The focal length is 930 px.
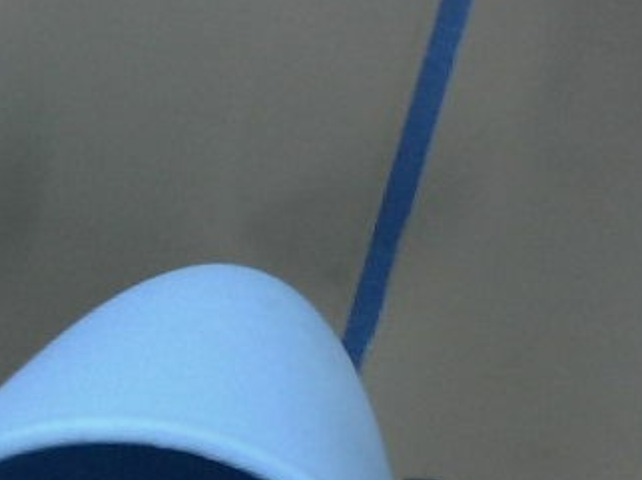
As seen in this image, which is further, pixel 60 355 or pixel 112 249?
pixel 112 249

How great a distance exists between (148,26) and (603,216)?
16.3 centimetres

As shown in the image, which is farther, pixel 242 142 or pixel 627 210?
pixel 627 210

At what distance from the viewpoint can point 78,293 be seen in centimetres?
29.4

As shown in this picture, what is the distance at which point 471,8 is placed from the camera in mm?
295

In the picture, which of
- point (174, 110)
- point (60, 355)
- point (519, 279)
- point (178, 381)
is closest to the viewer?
point (178, 381)

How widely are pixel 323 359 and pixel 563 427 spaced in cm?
16.2

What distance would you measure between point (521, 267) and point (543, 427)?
5.8cm

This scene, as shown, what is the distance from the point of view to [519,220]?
312mm

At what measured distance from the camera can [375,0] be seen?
289 mm

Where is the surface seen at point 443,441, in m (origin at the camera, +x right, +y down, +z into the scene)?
(0.042, 0.069, 0.323)

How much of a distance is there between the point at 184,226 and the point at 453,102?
0.312ft

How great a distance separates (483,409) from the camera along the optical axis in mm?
324

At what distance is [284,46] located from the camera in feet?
0.944

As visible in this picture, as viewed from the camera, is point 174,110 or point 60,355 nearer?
point 60,355

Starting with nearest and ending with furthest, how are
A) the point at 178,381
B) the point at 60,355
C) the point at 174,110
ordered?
1. the point at 178,381
2. the point at 60,355
3. the point at 174,110

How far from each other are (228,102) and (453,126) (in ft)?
0.240

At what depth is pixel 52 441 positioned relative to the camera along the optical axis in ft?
0.451

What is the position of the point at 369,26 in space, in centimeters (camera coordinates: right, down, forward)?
(1.5, -6.7, 29.1)

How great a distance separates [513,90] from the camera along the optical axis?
30.3 cm

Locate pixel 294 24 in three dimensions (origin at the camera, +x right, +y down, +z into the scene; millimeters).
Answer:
(-8, -67, 287)

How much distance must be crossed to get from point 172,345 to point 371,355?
0.155m

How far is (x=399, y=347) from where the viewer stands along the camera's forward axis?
314mm
